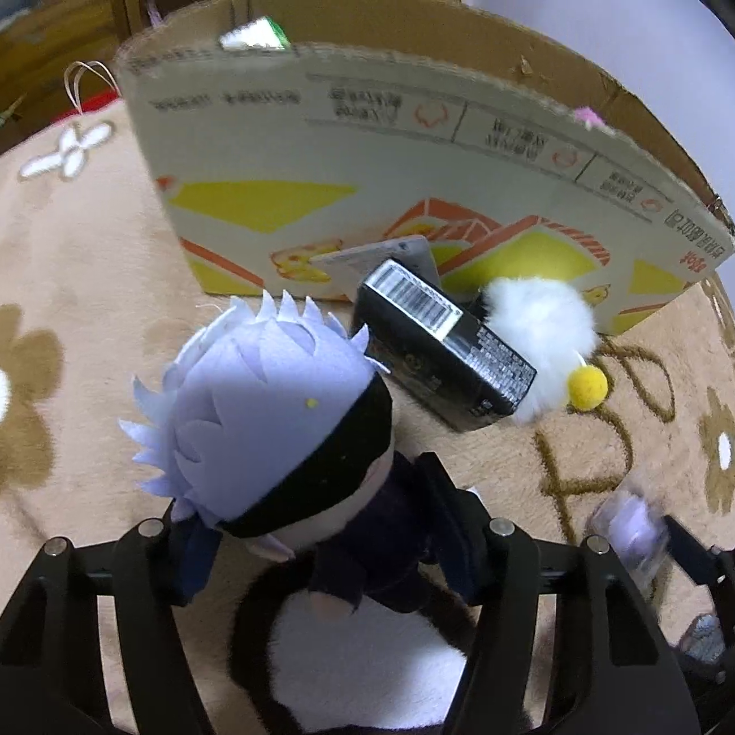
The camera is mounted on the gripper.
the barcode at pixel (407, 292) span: 28 millimetres
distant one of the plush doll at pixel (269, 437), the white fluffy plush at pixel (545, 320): the white fluffy plush
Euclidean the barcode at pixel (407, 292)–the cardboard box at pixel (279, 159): 53 millimetres
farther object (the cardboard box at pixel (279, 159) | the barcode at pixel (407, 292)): the barcode
